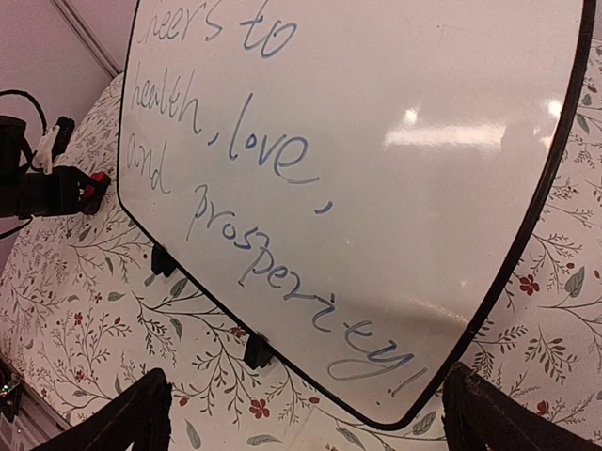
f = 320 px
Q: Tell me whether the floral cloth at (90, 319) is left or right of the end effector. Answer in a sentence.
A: With respect to the fingers, the floral cloth is located on the left.
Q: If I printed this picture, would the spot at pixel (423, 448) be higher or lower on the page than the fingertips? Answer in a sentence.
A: In the picture, the spot at pixel (423, 448) appears lower than the fingertips.
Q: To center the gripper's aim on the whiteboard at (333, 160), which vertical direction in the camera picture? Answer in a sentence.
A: To line up on the whiteboard, the camera view shows the gripper should go up.
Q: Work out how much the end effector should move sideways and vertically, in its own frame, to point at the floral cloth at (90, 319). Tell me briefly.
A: Go 0.266 m left and 0.163 m down.
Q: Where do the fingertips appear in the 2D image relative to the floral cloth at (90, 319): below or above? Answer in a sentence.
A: In the 2D image, the fingertips are below the floral cloth at (90, 319).
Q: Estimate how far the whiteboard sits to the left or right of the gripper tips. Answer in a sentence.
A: I need to move sideways to line up with the whiteboard, and the move is 0.015 m right.
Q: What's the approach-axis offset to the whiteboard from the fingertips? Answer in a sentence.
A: Ignoring sideways offset, the whiteboard is ahead of the fingertips along the approach axis by 0.103 m.
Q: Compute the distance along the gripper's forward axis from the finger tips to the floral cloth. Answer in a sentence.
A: Along the gripper's pointing direction, the floral cloth lies ahead of the fingertips by 0.187 m.
